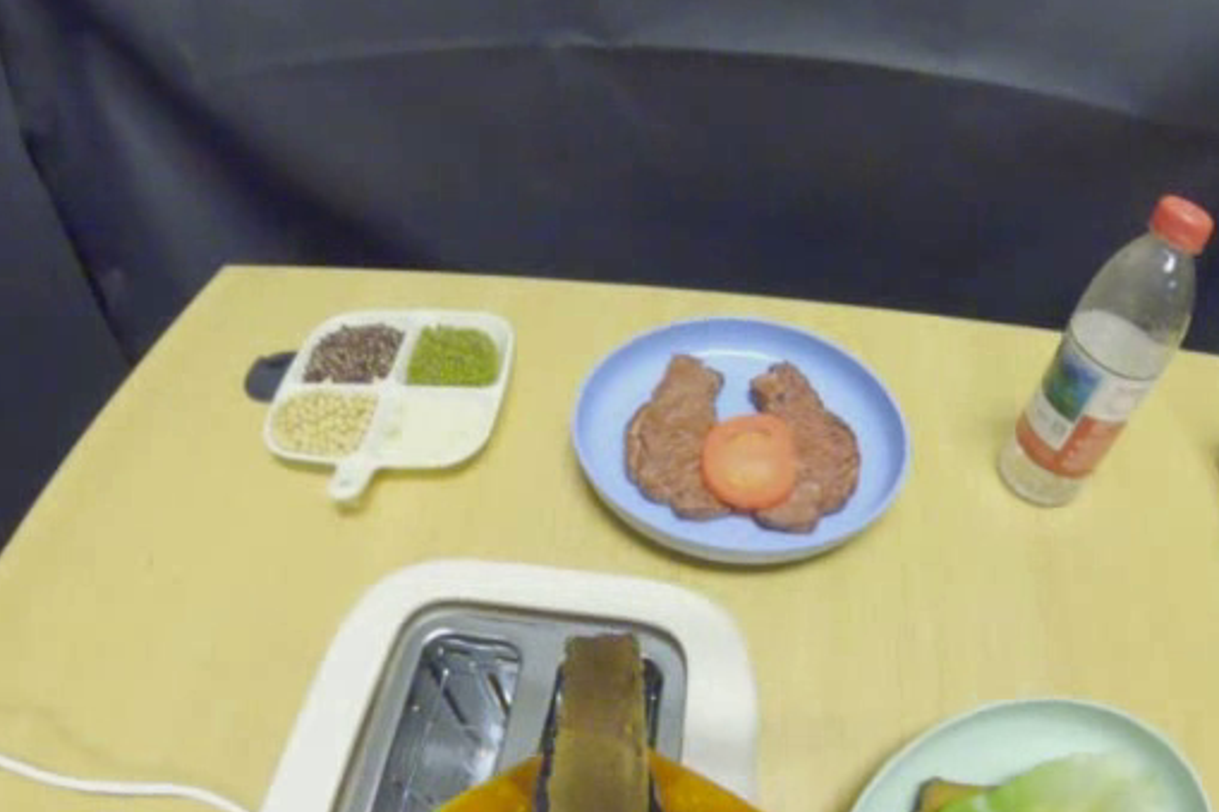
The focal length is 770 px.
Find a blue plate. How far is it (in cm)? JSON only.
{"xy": [738, 343], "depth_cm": 54.1}
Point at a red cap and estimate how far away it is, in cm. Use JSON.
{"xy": [1184, 223], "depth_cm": 29.7}
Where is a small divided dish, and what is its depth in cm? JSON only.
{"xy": [365, 420], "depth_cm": 47.2}
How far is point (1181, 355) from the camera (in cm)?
58.0
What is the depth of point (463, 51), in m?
0.57
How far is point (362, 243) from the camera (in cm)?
70.2
